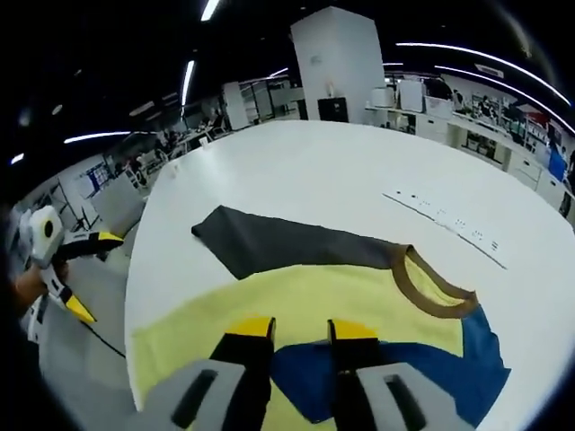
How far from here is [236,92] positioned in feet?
14.879

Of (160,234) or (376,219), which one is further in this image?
(160,234)

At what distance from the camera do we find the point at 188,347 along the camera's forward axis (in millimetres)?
178

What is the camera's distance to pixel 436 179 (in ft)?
1.255

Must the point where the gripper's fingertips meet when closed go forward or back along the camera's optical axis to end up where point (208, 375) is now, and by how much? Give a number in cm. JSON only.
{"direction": "back", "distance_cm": 7.7}

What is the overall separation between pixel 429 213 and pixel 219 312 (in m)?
0.384

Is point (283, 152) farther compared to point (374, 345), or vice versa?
point (283, 152)

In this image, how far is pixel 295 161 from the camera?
22.79 inches

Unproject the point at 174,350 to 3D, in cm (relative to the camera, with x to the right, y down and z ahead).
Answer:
(-16.2, 15.9, 17.3)

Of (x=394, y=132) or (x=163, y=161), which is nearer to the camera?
(x=394, y=132)

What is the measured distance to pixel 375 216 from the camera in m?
0.314

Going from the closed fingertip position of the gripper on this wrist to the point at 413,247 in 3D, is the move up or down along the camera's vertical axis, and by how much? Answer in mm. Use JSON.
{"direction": "up", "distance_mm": 30}

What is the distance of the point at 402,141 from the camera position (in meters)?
0.635

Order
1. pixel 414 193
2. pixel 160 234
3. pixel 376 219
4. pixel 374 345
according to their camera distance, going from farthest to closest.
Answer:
pixel 160 234
pixel 414 193
pixel 376 219
pixel 374 345

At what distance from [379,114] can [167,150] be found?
509.2 centimetres

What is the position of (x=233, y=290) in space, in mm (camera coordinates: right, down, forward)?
(-86, 81, 237)

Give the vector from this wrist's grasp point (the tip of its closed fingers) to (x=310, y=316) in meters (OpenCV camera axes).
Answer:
(0.003, 0.041, 0.068)

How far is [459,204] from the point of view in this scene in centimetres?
29.6

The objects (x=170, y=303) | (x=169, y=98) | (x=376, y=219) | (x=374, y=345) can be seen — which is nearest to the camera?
(x=374, y=345)

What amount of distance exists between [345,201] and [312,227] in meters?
0.099

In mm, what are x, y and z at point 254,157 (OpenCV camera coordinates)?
(-168, -287, 697)

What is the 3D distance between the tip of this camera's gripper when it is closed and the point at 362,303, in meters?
0.098

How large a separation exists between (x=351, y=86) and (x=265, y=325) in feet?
9.247

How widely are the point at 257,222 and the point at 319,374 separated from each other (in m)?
0.275

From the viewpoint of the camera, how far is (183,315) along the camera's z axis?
0.714 ft

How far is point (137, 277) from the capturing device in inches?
11.50

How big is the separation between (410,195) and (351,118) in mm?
2389
